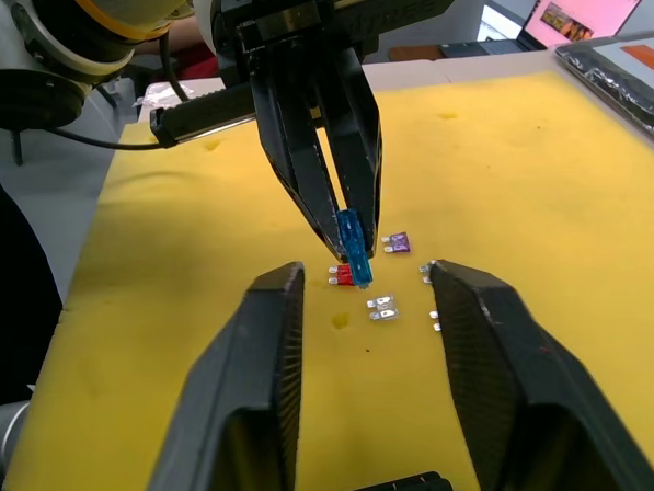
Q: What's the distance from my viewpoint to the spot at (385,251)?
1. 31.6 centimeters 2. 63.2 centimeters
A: 1. 31.6 centimeters
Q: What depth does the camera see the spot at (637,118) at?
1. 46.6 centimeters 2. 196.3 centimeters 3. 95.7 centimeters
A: 1. 46.6 centimeters
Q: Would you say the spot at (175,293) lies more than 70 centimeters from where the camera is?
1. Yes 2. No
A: 2. No
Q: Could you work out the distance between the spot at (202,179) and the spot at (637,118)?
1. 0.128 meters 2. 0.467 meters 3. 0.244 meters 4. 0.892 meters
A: 2. 0.467 meters
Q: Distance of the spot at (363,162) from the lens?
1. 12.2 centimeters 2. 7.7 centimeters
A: 1. 12.2 centimeters
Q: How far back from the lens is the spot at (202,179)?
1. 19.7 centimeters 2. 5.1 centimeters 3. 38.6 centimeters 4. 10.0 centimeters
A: 3. 38.6 centimeters
